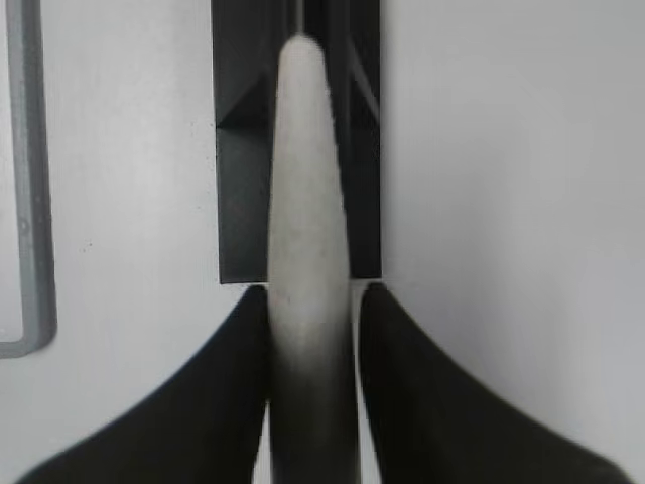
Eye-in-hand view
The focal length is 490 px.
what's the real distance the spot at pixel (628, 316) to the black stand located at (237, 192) 21.2 cm
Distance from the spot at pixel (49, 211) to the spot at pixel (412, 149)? 17.5 cm
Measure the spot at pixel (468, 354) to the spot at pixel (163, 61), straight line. 20.8 cm
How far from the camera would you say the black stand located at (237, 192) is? 23.6 cm
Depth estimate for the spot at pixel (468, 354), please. 25.6 cm
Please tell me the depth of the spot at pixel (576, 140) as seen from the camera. 25.1 cm
